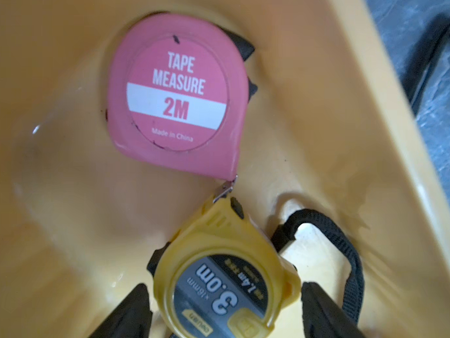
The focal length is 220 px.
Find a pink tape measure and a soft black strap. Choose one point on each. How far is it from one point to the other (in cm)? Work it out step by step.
Pink tape measure: at (181, 88), depth ≈ 8.5 cm
Soft black strap: at (312, 217), depth ≈ 11.5 cm
Difference across the image ≈ 8.2 cm
Depth difference = 11.5 − 8.5 = 3.0 cm
Total distance = √(difference across the image² + depth difference²) = √(8.2² + 3.0²) = 8.7 cm
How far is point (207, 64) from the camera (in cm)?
8.3
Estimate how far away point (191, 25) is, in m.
0.082
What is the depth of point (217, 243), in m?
0.089
